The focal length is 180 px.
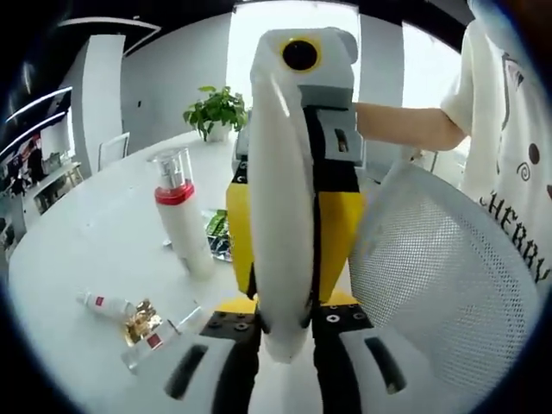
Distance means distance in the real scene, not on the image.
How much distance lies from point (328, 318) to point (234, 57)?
2.830 m

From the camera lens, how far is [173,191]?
0.504 feet

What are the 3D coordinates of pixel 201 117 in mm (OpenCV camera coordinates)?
(-419, -474, 828)

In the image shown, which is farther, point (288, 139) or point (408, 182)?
point (408, 182)

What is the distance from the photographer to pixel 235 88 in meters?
2.092

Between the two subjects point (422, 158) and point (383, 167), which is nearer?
point (383, 167)

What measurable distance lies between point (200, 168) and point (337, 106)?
54.8 centimetres

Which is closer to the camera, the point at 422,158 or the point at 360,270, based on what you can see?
the point at 360,270

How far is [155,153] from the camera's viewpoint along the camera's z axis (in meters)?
0.805

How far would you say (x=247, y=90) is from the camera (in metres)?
2.102

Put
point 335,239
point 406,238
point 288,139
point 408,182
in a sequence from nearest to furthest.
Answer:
point 288,139, point 335,239, point 406,238, point 408,182

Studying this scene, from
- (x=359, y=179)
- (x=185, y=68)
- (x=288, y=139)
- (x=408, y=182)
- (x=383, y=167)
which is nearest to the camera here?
(x=288, y=139)

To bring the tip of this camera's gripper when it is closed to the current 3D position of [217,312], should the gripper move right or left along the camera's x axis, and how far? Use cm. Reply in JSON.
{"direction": "left", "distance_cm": 2.8}

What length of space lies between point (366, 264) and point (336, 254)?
212mm

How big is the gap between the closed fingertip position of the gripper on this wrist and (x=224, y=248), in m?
0.162

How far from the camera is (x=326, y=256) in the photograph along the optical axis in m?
0.064

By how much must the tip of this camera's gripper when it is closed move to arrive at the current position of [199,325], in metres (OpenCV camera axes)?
(-0.081, 0.074, 0.022)

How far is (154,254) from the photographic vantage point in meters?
0.240

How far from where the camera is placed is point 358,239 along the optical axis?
27.9cm

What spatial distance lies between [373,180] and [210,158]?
54.00 inches

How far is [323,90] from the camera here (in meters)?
0.107

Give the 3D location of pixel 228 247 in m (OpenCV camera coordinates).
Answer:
(-0.077, 0.064, 0.266)

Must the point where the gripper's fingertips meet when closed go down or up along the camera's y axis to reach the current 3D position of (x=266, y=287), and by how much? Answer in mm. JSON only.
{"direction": "up", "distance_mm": 22}

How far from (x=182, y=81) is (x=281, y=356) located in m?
3.126

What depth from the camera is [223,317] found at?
72mm

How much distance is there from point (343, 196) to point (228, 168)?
0.539 meters

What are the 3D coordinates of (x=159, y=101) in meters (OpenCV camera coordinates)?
(-1.959, -1.716, 2.125)
